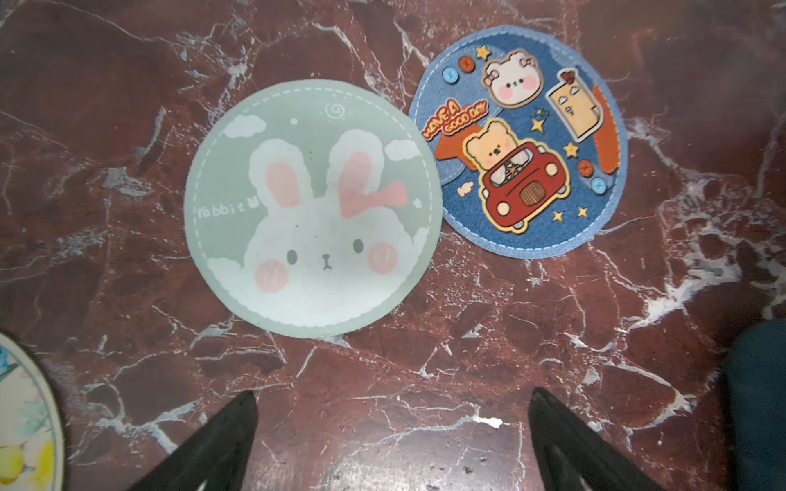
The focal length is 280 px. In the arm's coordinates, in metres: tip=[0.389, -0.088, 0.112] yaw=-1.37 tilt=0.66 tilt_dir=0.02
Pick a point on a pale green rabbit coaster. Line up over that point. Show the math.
Pale green rabbit coaster: pixel (312, 207)
Spot straight below the gripper: (372, 349)
Error right in the picture: about -0.043 m
Error up in the picture: about 0.093 m
Picture right, in the arm's axes = (cos(yaw), sin(yaw)) = (cos(-1.37), sin(-1.37)) = (0.199, -0.980)
Picture up, in the arm's axes = (-sin(yaw), cos(yaw)) = (0.980, 0.199)
Move = error right * picture right + error up * picture up = -0.043 * (0.199, -0.980) + 0.093 * (0.980, 0.199) = (0.083, 0.061) m
Goal = tip + move = (0.389, -0.088) + (0.083, 0.061) = (0.472, -0.027) m
Length of the move = sqrt(0.083^2 + 0.061^2) = 0.103 m
Lined up to begin with (within 0.02 m)? 0.103 >= 0.02, so no
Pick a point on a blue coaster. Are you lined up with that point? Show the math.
Blue coaster: pixel (514, 111)
Spot straight below the gripper: (372, 349)
Error right in the picture: about 0.113 m
Error up in the picture: about 0.171 m
Picture right, in the arm's axes = (cos(yaw), sin(yaw)) = (cos(-1.37), sin(-1.37)) = (0.199, -0.980)
Picture up, in the arm's axes = (-sin(yaw), cos(yaw)) = (0.980, 0.199)
Move = error right * picture right + error up * picture up = 0.113 * (0.199, -0.980) + 0.171 * (0.980, 0.199) = (0.190, -0.077) m
Goal = tip + move = (0.389, -0.088) + (0.190, -0.077) = (0.579, -0.165) m
Length of the move = sqrt(0.190^2 + (-0.077)^2) = 0.205 m
Lined up (within 0.02 m)? 0.205 >= 0.02, so no
